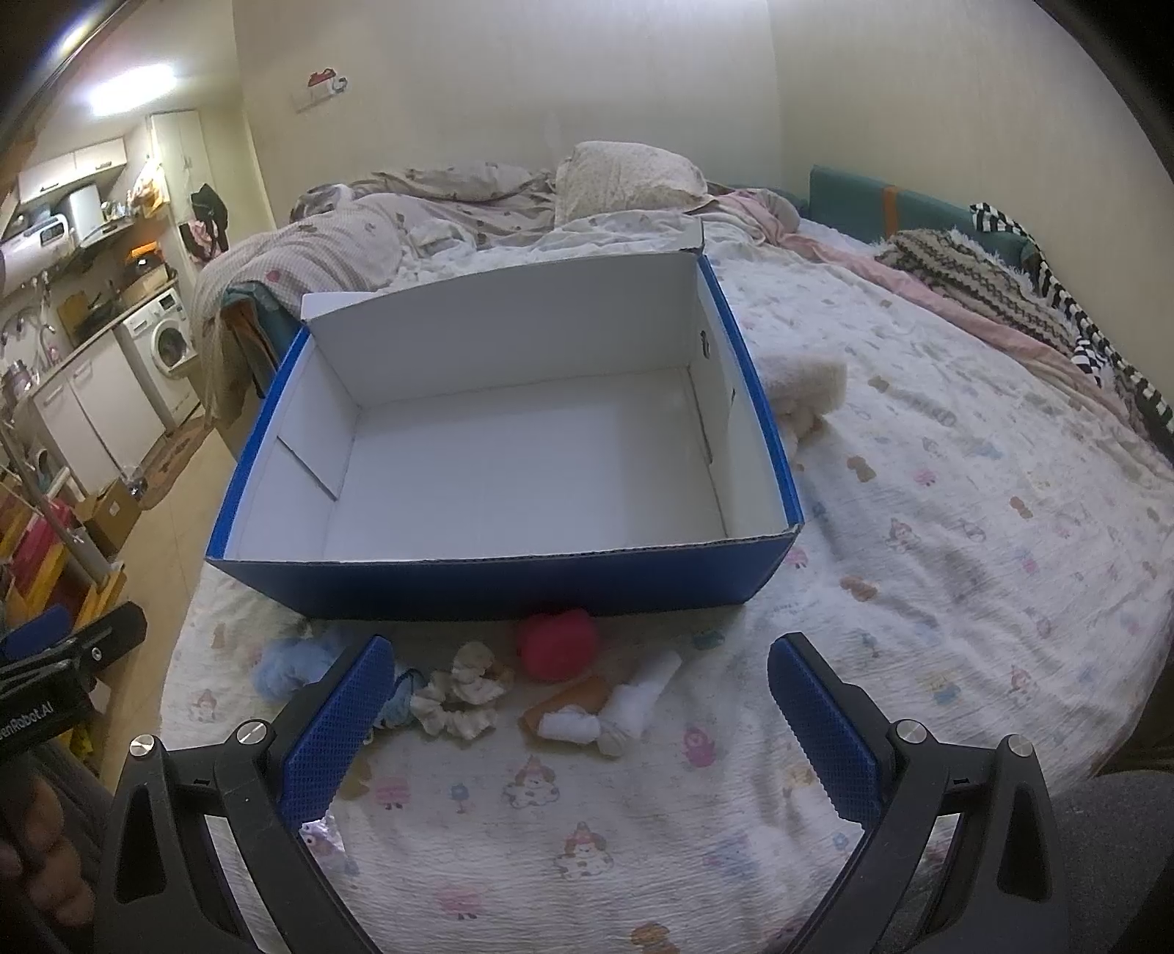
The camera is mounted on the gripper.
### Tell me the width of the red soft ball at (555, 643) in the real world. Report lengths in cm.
4.7

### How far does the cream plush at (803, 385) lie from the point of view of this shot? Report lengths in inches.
12.9

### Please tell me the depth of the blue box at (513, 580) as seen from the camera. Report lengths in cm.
21.0

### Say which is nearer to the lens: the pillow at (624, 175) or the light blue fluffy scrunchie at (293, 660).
light blue fluffy scrunchie

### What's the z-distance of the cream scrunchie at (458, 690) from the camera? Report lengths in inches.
9.0

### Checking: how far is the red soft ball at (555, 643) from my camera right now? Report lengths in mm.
248

